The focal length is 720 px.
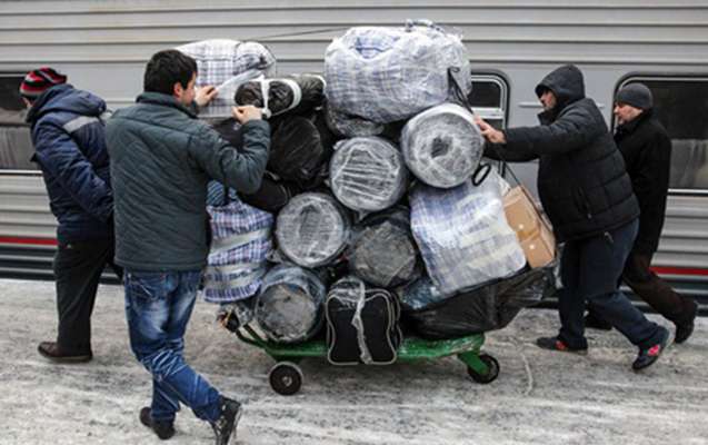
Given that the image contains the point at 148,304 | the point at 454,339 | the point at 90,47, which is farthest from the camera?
the point at 90,47

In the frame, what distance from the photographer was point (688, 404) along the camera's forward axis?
390 centimetres

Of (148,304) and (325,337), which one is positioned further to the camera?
(325,337)

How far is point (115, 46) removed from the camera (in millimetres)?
5418

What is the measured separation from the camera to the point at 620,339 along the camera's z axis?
4.79 metres

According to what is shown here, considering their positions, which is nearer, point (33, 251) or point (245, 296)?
point (245, 296)

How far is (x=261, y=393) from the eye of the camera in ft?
13.1

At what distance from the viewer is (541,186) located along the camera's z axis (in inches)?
164

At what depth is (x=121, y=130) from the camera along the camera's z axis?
310cm

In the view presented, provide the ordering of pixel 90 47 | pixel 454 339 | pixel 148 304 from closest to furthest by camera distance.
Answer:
1. pixel 148 304
2. pixel 454 339
3. pixel 90 47

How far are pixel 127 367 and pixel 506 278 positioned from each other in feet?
7.60

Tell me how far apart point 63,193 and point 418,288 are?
208cm

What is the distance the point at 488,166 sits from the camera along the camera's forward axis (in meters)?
3.69

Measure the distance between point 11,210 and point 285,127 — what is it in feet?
10.5

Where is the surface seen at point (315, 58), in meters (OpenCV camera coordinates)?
(-0.28, -1.16, 5.11)

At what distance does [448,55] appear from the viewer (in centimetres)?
361

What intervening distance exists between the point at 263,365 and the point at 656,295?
2493 millimetres

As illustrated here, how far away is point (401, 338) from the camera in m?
3.85

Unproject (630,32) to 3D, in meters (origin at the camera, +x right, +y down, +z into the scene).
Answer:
(1.84, -1.26, 4.78)

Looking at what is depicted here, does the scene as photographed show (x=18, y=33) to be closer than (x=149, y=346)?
No

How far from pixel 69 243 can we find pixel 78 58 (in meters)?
1.94

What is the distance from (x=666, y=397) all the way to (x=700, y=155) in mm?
1803

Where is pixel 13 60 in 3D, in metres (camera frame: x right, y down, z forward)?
(-2.63, -1.25, 5.58)
